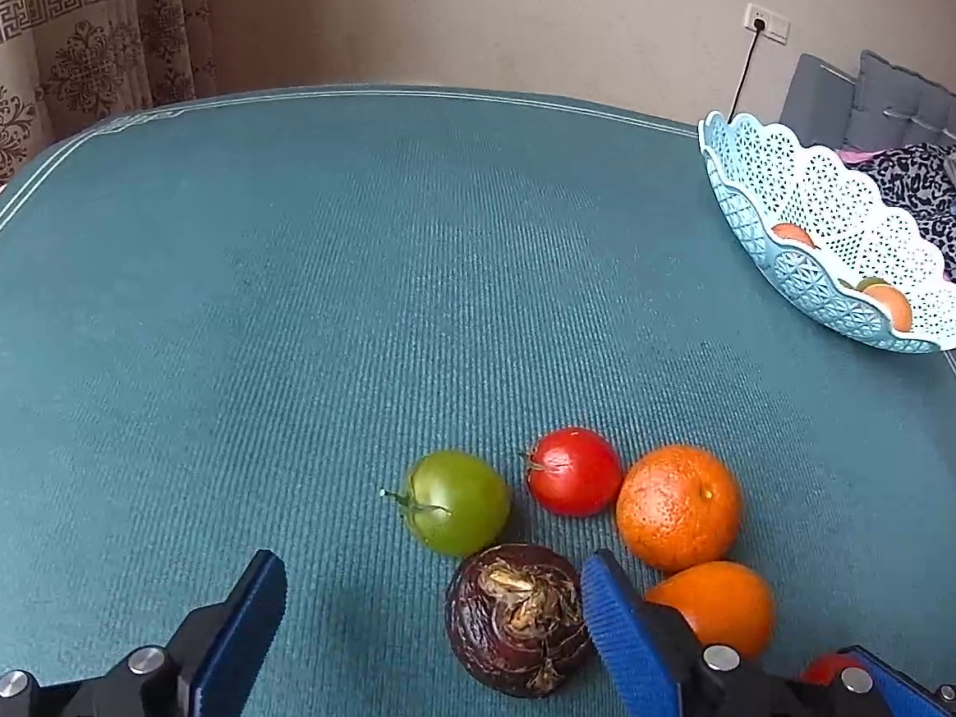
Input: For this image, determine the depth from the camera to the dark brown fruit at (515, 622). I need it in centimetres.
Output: 11.2 cm.
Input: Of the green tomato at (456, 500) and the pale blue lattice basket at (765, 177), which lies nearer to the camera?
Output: The green tomato.
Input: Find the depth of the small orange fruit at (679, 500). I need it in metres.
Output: 0.126 m.
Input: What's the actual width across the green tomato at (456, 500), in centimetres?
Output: 2.8 cm.
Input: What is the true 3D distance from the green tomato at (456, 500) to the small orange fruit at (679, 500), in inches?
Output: 2.4 in.
